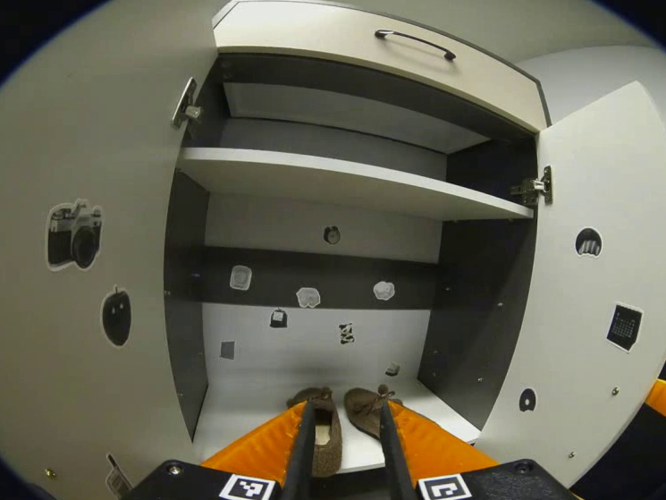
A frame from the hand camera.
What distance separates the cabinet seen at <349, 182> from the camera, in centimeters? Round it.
around 35 centimeters

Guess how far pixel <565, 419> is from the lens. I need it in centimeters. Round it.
around 22 centimeters

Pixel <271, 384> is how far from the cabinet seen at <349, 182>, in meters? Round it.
around 0.49 meters

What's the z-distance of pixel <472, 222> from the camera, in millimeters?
around 508 millimeters

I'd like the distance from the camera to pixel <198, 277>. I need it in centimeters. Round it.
around 47 centimeters

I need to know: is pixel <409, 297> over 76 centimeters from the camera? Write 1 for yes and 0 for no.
0

